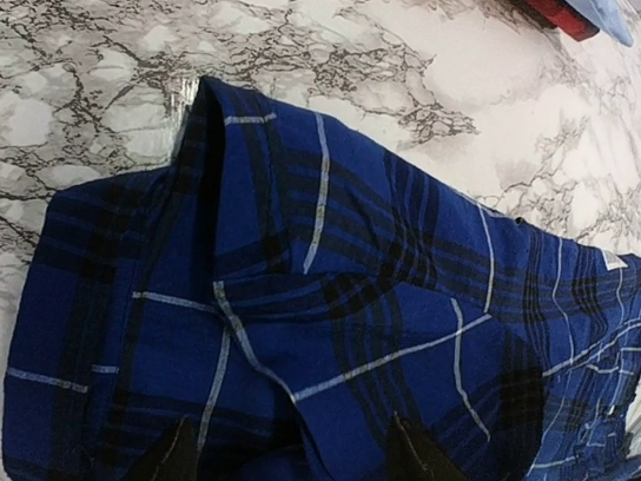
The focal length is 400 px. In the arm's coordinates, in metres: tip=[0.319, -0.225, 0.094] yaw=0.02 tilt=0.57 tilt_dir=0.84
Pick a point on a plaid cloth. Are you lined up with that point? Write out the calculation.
Plaid cloth: at (284, 290)
Going straight down, the gripper lands at: (222, 358)
Offset right in the picture ≈ 0.021 m
Offset up in the picture ≈ 0.031 m
Picture right, in the arm's axes = (cos(yaw), sin(yaw)) = (cos(0.02), sin(0.02)) = (1.000, 0.020)
Picture up, in the arm's axes = (-sin(yaw), cos(yaw)) = (-0.020, 1.000)
Move = offset right × picture right + offset up × picture up = 0.021 × (1.000, 0.020) + 0.031 × (-0.020, 1.000) = (0.020, 0.031) m
Target = tip + move = (0.319, -0.225) + (0.020, 0.031) = (0.339, -0.194) m
Length of the move = √(0.020² + 0.031²) = 0.037 m
Lined up (within 0.02 m)? 0.037 ≥ 0.02, so no
